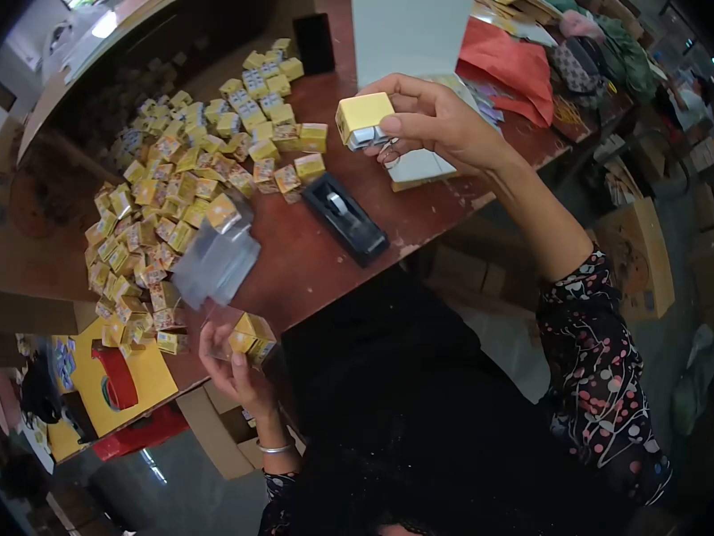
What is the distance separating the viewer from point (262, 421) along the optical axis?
1.045ft

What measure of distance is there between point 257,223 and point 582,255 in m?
0.502

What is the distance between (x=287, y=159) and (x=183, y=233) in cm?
23.9

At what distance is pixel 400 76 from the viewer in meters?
0.206

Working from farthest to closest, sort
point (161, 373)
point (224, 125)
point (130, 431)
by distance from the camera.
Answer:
point (130, 431) > point (224, 125) > point (161, 373)

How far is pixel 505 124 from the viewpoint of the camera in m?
0.497

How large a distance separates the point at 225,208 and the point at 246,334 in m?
0.215

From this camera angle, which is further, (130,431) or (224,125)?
(130,431)

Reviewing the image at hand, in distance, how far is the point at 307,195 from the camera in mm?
406

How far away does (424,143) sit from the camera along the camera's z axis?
0.263 metres

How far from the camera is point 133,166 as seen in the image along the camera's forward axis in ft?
1.311

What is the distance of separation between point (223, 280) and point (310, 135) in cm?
29.5

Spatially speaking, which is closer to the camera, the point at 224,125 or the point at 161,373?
the point at 161,373

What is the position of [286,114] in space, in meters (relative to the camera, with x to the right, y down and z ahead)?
(-0.137, -0.302, 0.463)

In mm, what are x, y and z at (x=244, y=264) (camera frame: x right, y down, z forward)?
(-189, -6, 434)

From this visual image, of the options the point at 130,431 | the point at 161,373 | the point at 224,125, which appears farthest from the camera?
the point at 130,431

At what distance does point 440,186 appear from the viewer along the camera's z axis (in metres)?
0.475

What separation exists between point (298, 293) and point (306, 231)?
0.344 ft

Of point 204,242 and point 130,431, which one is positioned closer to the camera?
point 204,242

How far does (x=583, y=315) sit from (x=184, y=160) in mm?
660

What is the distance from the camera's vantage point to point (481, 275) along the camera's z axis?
1044 millimetres

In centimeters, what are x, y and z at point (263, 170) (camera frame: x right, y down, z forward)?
(-15.8, -16.6, 42.6)

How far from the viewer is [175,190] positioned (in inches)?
14.91
